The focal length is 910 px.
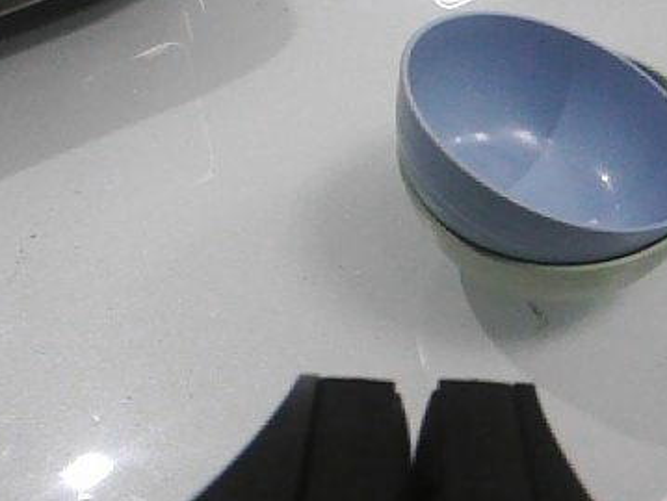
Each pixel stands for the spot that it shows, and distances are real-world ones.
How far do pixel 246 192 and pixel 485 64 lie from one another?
134 millimetres

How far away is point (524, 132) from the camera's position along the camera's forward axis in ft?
1.390

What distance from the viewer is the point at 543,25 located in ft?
1.342

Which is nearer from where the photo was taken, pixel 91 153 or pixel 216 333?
pixel 216 333

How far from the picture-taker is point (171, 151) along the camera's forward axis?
482 millimetres

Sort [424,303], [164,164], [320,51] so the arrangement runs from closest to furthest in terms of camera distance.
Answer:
1. [424,303]
2. [164,164]
3. [320,51]

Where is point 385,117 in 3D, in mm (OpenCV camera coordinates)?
(27, -70, 479)

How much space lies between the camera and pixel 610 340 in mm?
380

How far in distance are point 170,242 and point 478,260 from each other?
163mm

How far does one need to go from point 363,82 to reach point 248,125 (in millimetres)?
67

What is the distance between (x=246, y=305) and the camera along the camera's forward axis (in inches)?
16.36

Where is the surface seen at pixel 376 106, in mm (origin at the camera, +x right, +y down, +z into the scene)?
(23, -77, 485)

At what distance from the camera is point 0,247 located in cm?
45.4

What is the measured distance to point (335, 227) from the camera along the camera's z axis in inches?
17.20

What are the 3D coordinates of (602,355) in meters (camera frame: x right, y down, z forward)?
(0.113, 0.044, 0.376)

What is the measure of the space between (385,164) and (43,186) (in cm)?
17.3

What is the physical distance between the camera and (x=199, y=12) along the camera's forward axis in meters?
0.553

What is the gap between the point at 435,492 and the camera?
0.095 meters

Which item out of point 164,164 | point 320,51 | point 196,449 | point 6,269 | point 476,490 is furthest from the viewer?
point 320,51

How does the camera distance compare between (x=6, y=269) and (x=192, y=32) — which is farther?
(x=192, y=32)

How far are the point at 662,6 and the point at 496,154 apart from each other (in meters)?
0.175

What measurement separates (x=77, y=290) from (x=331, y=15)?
0.724ft

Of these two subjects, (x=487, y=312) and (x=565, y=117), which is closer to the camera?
(x=487, y=312)
